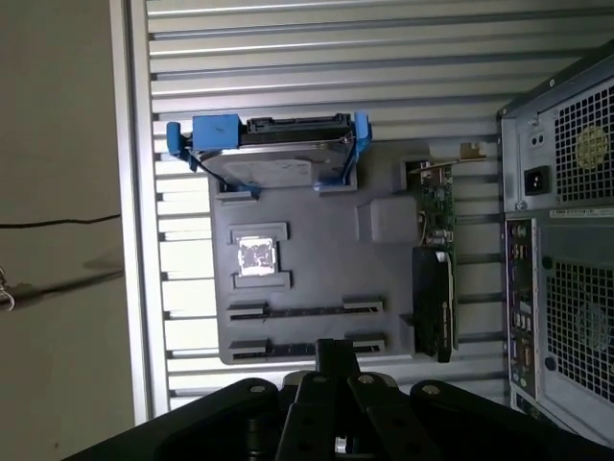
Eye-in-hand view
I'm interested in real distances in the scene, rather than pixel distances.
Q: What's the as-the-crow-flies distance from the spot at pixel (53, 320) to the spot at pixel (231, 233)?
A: 113.9 cm
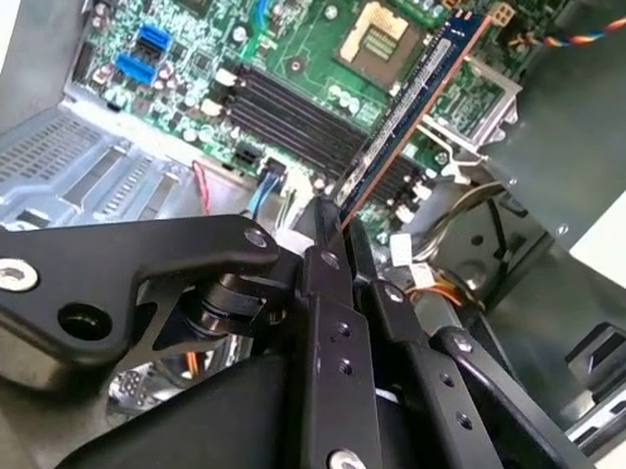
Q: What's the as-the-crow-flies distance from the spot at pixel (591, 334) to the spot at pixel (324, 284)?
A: 21.4 cm
